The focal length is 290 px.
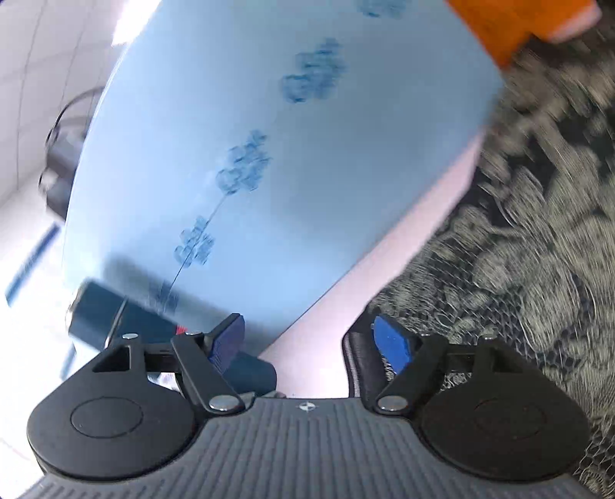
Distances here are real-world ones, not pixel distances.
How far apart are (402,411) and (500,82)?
264 mm

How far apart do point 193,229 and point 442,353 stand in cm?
20.9

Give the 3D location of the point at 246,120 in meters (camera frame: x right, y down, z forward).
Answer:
(-0.044, -0.093, 0.182)

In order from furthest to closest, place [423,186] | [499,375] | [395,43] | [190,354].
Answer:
[423,186] → [395,43] → [190,354] → [499,375]

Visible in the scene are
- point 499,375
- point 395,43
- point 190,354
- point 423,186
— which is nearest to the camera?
point 499,375

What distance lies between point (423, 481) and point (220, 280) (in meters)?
0.251

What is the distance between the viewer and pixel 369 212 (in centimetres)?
23.8

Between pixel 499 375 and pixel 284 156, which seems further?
pixel 284 156

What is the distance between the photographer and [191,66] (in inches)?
5.98

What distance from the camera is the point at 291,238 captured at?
9.66 inches

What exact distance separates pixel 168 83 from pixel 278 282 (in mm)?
199

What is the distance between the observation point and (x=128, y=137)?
173mm

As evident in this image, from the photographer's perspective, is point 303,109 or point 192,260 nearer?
point 303,109

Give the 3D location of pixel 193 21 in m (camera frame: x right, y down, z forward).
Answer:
(-0.077, -0.155, 0.132)

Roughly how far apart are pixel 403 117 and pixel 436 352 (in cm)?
17.4

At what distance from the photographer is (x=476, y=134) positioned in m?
0.206

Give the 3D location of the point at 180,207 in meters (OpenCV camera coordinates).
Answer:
(-0.105, -0.037, 0.214)

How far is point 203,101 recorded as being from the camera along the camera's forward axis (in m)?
0.169

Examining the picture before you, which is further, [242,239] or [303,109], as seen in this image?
[242,239]

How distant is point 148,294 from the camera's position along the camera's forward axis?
0.262 meters

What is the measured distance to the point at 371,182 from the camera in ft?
0.727

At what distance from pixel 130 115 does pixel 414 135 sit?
216mm

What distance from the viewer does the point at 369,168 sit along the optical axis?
0.214m
